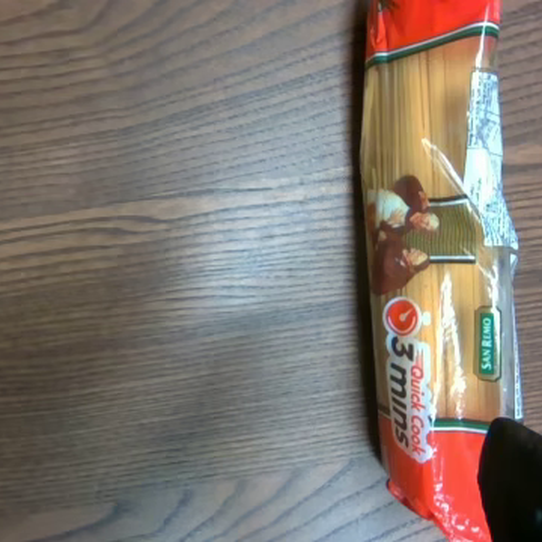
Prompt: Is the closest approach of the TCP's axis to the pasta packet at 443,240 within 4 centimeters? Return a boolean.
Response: False

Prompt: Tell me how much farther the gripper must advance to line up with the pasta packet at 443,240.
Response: 13.7 centimeters.

